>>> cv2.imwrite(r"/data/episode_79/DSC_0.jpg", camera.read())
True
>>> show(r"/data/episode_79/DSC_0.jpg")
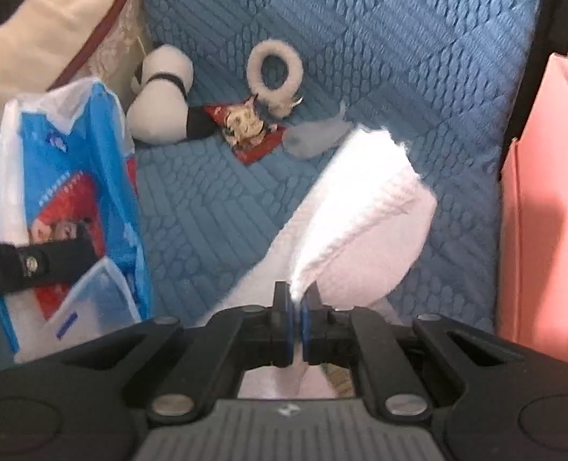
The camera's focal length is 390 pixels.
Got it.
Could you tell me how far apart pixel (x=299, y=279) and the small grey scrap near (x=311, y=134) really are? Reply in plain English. The real-world distance between pixel (x=299, y=279) and the small grey scrap near (x=311, y=134) is approximately 0.223 meters.
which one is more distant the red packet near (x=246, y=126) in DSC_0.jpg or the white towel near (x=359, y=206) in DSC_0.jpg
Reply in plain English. Between the white towel near (x=359, y=206) in DSC_0.jpg and the red packet near (x=246, y=126) in DSC_0.jpg, the one that lies farther from the camera is the red packet.
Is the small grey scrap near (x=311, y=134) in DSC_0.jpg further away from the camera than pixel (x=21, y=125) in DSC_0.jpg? Yep
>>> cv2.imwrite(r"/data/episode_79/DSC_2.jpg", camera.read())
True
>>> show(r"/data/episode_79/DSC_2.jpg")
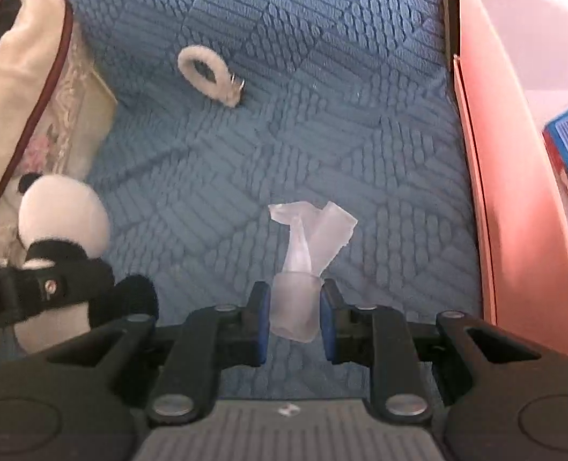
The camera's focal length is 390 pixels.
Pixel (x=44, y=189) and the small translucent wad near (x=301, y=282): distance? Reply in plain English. Pixel (x=44, y=189) and the small translucent wad near (x=301, y=282) are 0.144 meters apart.
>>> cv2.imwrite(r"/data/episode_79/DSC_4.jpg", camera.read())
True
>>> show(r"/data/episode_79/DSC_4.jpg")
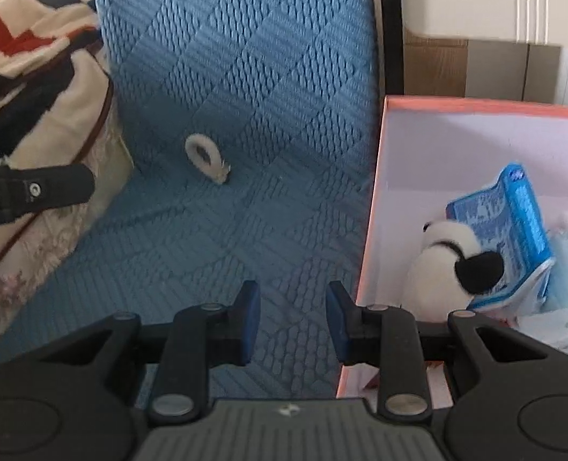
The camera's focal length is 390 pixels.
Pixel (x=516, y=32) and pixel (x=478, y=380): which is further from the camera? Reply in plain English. Looking at pixel (x=516, y=32) and pixel (x=478, y=380), the one further back is pixel (x=516, y=32).
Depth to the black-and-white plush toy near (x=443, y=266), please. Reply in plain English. The distance between the lens and the black-and-white plush toy near (x=443, y=266) is 0.271 meters.
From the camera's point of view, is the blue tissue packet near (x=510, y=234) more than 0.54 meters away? Nope
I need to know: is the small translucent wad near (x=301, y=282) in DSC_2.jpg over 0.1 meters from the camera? Yep
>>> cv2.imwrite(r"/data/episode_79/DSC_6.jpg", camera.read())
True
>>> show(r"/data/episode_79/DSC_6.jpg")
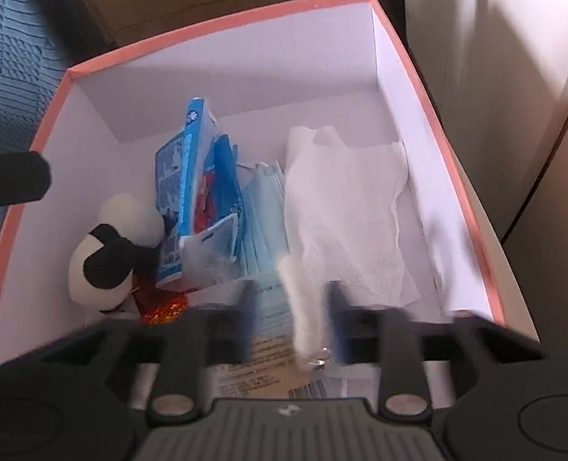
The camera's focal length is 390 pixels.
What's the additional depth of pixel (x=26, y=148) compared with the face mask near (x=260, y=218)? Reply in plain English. Depth-wise, pixel (x=26, y=148) exceeds the face mask near (x=260, y=218) by 0.158 meters.
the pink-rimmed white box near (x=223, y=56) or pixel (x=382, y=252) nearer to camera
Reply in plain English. In the comparison between the pink-rimmed white box near (x=223, y=56) and pixel (x=382, y=252), the closer to the camera is pixel (x=382, y=252).
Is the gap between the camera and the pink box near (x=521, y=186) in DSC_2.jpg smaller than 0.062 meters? Nope
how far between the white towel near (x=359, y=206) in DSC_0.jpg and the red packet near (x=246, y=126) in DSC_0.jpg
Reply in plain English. The distance of the white towel near (x=359, y=206) in DSC_0.jpg from the red packet near (x=246, y=126) in DSC_0.jpg is about 0.217 meters.
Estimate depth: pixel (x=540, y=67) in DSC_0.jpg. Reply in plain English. The range from the camera to pixel (x=540, y=67) in DSC_0.jpg is 0.242 meters.
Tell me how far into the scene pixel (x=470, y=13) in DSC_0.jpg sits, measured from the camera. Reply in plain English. The camera depth at pixel (x=470, y=13) in DSC_0.jpg is 0.243 meters.
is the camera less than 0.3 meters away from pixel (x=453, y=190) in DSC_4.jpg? Nope
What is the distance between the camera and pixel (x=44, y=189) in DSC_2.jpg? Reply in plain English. From where the picture was taken, pixel (x=44, y=189) in DSC_2.jpg is about 0.181 meters away.
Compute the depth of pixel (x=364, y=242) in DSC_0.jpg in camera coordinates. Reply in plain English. The estimated depth of pixel (x=364, y=242) in DSC_0.jpg from the camera is 0.136 meters.
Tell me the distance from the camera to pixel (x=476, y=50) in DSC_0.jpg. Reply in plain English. The depth of pixel (x=476, y=50) in DSC_0.jpg is 0.262 meters.
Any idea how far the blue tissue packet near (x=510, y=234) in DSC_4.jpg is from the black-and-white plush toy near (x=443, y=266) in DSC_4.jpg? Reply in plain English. The estimated distance from the black-and-white plush toy near (x=443, y=266) in DSC_4.jpg to the blue tissue packet near (x=510, y=234) in DSC_4.jpg is 0.092 meters.
